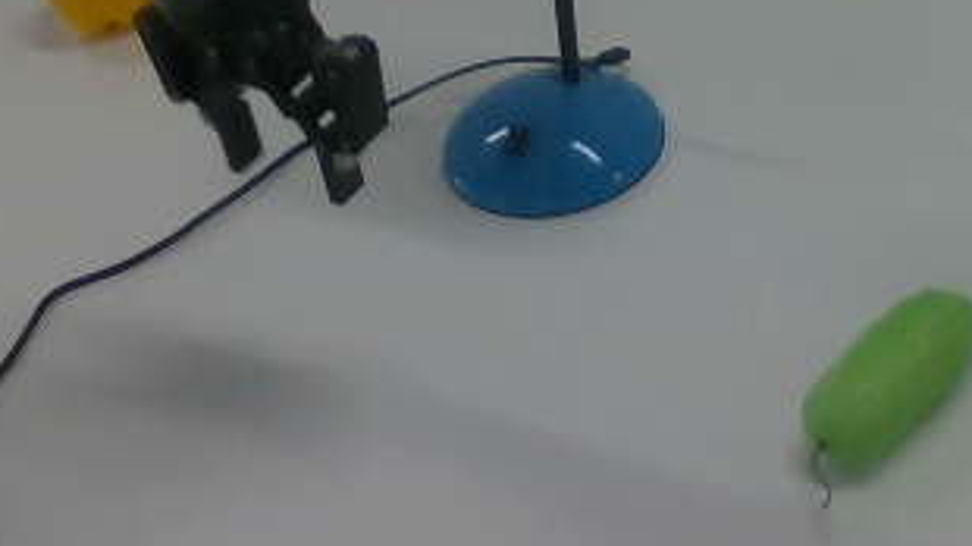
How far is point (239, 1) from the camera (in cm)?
90.5
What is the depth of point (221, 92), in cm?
98.3
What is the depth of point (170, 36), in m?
0.984
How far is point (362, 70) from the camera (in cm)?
93.4
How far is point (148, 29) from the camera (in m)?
0.983
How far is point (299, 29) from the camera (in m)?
0.932
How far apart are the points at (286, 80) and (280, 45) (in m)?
0.023
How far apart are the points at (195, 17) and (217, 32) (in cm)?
1.3
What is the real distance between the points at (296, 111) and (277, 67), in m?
0.024
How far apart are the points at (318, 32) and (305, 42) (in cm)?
0.9
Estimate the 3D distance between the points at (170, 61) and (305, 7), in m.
0.103
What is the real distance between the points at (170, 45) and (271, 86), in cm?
7.6
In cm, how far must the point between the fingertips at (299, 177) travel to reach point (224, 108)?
5.5
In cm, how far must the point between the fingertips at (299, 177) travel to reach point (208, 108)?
6.1
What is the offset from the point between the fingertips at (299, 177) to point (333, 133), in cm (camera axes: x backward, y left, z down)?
5.4, -2.7, -2.7
